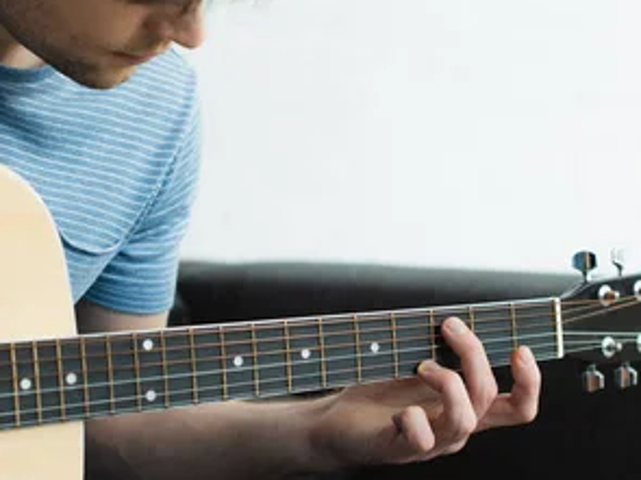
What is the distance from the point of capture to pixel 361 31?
7.31 feet

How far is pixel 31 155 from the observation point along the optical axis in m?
1.18

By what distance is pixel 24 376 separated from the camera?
40.8 inches

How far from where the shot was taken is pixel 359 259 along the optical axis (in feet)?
7.37

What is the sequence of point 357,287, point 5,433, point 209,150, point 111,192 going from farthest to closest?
1. point 209,150
2. point 357,287
3. point 111,192
4. point 5,433

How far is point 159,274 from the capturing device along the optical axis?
1.33 metres

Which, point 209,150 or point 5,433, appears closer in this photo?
point 5,433

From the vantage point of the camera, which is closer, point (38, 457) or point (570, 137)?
point (38, 457)

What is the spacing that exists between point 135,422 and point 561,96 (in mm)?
1204

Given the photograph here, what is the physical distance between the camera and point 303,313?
5.97 ft

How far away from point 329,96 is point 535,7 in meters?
0.35

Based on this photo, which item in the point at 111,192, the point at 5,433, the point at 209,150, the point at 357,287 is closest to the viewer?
the point at 5,433

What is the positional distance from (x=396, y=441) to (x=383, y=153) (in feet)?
3.62

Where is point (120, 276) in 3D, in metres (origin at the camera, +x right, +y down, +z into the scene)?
(-0.18, 0.03, 1.31)

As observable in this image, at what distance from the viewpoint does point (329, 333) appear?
118 cm

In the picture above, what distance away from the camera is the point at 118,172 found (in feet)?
4.05

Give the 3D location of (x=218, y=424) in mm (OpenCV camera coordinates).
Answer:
(-89, 160, 1249)

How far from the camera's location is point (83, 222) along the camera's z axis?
1.21 meters

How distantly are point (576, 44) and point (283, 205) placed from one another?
525 millimetres

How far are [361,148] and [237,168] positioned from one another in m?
0.20

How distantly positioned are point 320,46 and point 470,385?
1107 millimetres

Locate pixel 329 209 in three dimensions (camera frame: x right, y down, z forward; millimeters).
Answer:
(13, -47, 2229)

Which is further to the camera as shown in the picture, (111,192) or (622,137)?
(622,137)
